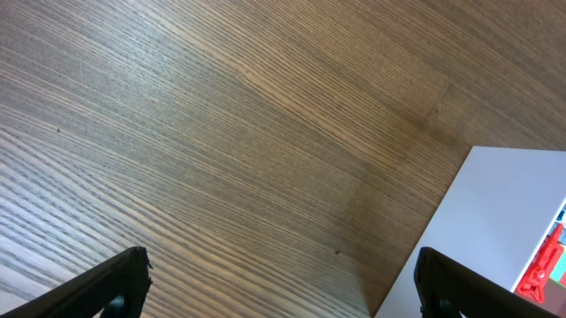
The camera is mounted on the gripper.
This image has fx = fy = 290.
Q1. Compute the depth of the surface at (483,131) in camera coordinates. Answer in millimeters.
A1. 267 mm.

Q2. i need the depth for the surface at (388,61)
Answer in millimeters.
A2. 247 mm.

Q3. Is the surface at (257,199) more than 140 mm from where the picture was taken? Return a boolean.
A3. True

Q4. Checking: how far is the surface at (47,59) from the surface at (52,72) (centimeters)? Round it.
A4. 1 cm.

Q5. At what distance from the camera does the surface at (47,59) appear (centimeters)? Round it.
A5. 21 cm.

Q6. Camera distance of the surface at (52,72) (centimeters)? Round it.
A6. 21 cm.

